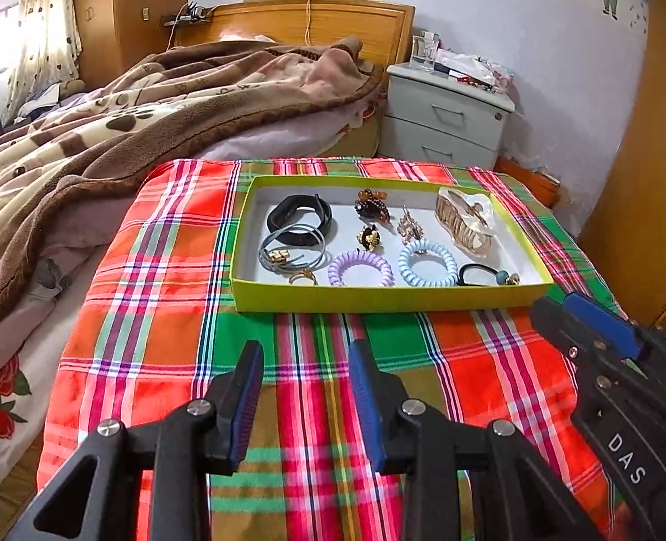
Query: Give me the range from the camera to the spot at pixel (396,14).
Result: 91.6 centimeters
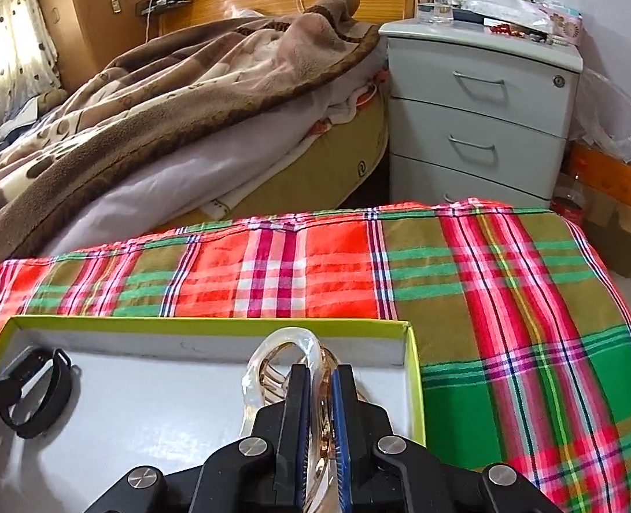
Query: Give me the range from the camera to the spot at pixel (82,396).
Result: 17.1 centimeters
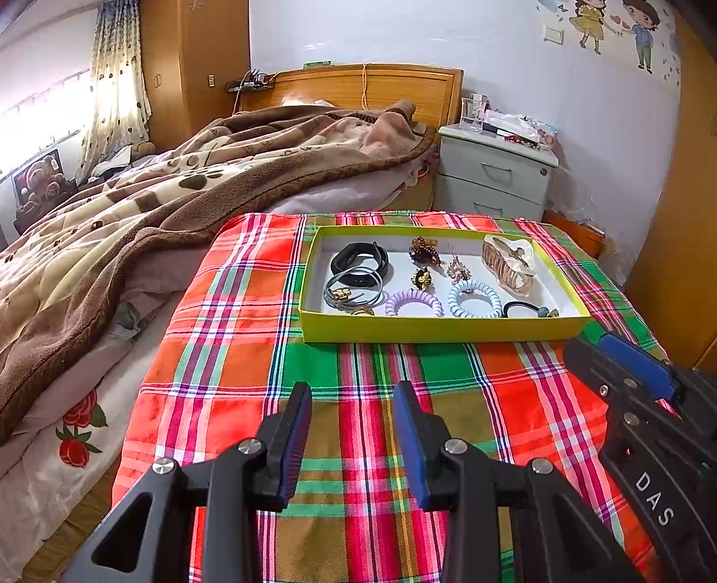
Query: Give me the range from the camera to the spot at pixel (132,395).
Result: 30.6 centimeters
